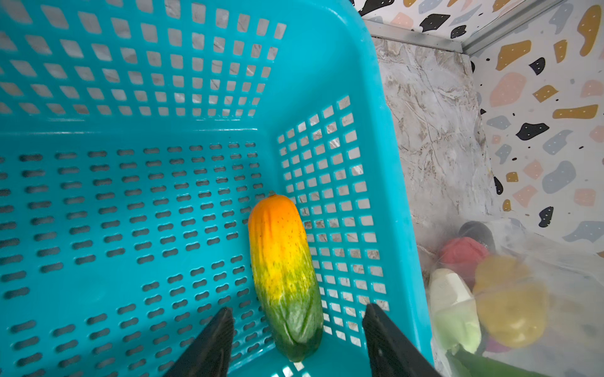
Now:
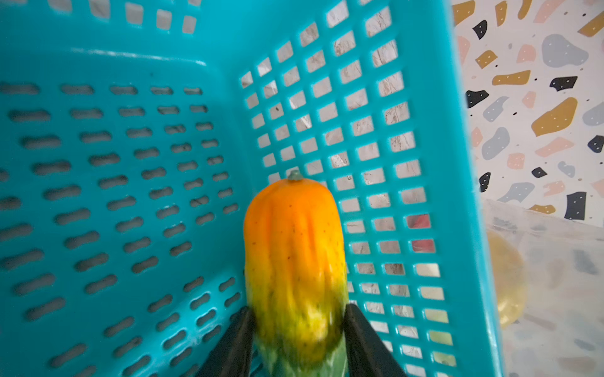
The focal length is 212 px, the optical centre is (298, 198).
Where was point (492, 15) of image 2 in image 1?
[550, 53]
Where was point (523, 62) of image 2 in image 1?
[589, 97]
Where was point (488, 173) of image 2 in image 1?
[550, 208]
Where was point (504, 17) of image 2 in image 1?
[564, 55]
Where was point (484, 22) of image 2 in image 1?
[542, 59]
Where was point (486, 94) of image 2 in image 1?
[546, 127]
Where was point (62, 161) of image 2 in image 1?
[229, 176]
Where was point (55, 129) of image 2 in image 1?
[229, 162]
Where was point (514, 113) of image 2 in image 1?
[580, 147]
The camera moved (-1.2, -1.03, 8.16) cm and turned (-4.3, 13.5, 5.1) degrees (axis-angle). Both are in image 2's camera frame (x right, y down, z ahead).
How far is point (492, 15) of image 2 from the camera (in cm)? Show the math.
Same point in image 1: (550, 53)
Lens distortion: small, but non-square pixels can throw off triangulation
Estimated depth ≈ 38.1 cm
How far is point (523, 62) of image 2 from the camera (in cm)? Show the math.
Same point in image 1: (589, 97)
Lens distortion: small, but non-square pixels can throw off triangulation
Estimated depth ≈ 37.6 cm
